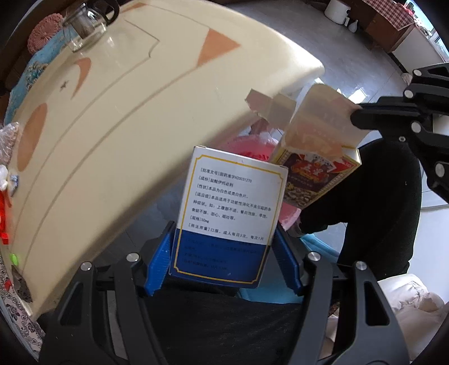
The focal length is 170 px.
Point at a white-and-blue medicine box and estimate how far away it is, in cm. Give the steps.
Location: (229, 208)
Edge pixels: (179, 209), (275, 231)
Size in pixels = √((275 - 179)² + (231 - 209)²) = 98 px
Actual size ≈ 5.9 cm
Depth = focal length · actual size / size in pixels = 170 · 5.9 / 98 = 10.2 cm
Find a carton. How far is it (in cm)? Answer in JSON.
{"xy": [317, 157], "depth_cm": 10.8}
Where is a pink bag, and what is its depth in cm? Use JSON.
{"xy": [247, 147], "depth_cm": 45.9}
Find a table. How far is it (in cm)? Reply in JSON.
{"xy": [112, 140], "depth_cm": 21.3}
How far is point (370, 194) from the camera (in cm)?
25.7
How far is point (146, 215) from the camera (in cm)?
64.9
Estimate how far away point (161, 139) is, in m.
0.213
